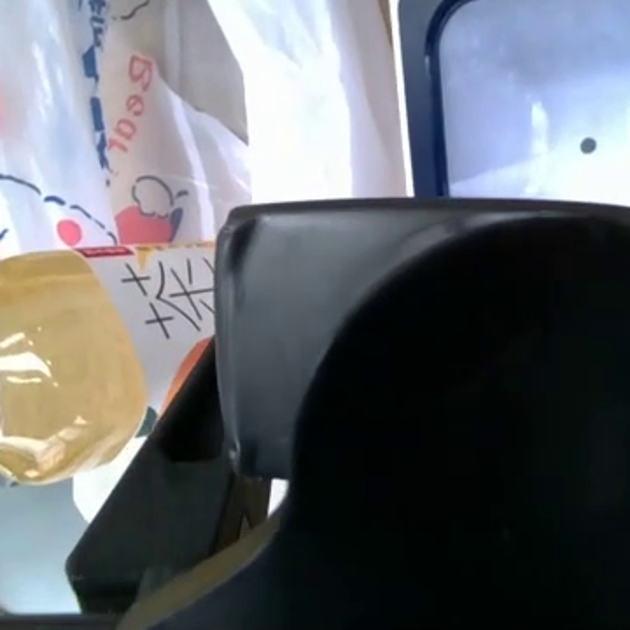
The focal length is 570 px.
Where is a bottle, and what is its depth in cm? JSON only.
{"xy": [25, 385], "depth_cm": 14.0}
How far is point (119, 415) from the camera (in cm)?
15.8
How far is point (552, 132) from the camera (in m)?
0.171
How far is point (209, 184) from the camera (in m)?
0.291
